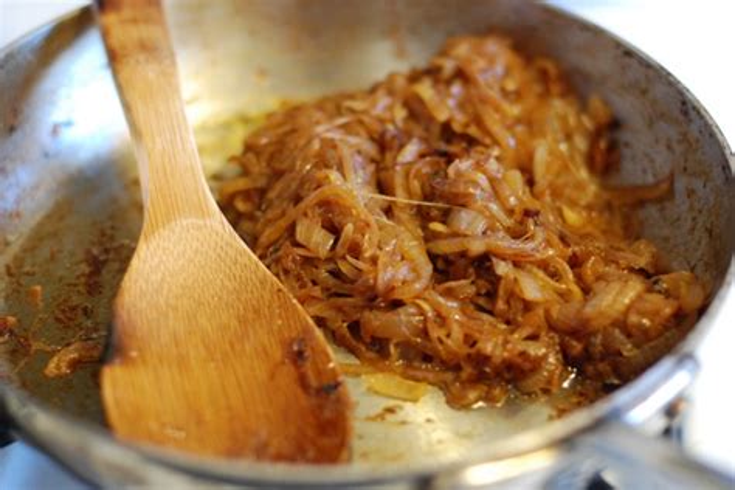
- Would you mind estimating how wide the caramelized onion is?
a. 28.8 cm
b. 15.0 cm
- b. 15.0 cm
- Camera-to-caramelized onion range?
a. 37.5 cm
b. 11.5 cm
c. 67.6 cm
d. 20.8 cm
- a. 37.5 cm
